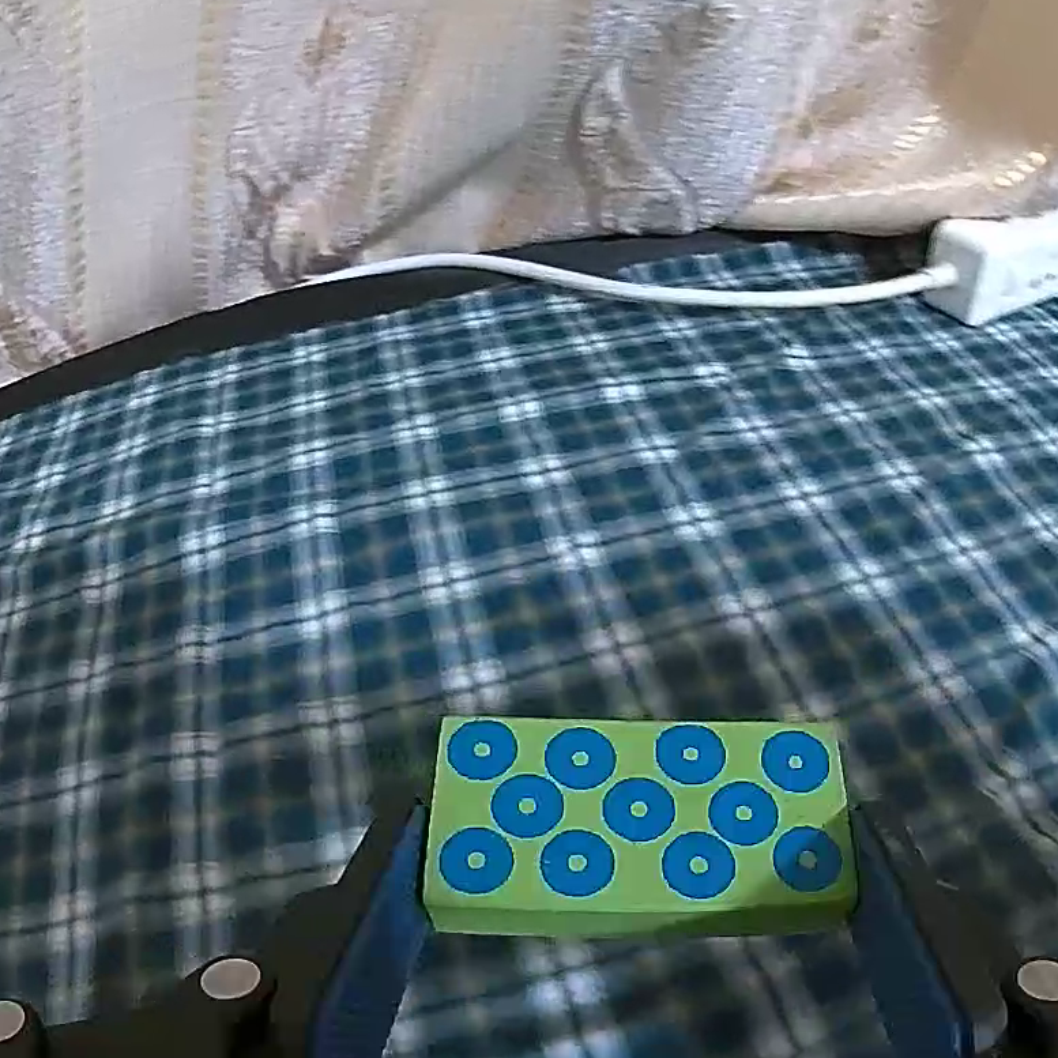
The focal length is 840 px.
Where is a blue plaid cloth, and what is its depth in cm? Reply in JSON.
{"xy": [30, 707], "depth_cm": 20.7}
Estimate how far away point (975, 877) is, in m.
0.176
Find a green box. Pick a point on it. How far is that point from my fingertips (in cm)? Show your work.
Where the fingertips would meet: pixel (627, 804), depth ≈ 13.1 cm
Green box: pixel (560, 824), depth ≈ 11.0 cm
Ahead = object depth - fingertip depth = 11.0 - 13.1 = -2.1 cm
Right of the fingertips ≈ -0.9 cm
Down from the fingertips ≈ -0.3 cm
Total distance = √(ahead² + right² + down²) = √((-2.1)² + (-0.9)² + (-0.3)²) = 2.3 cm
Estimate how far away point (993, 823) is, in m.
0.187
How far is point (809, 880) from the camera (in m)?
0.105
